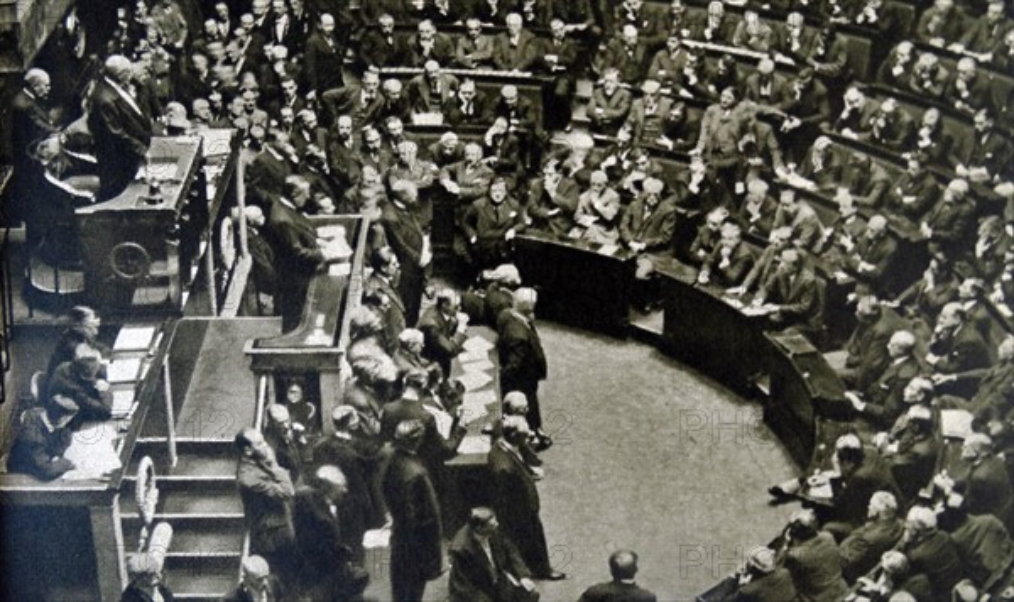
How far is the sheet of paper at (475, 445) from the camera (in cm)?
1334.8
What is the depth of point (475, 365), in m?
15.016
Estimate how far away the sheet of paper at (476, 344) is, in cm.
1541.4
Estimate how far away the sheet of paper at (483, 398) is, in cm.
1437.5
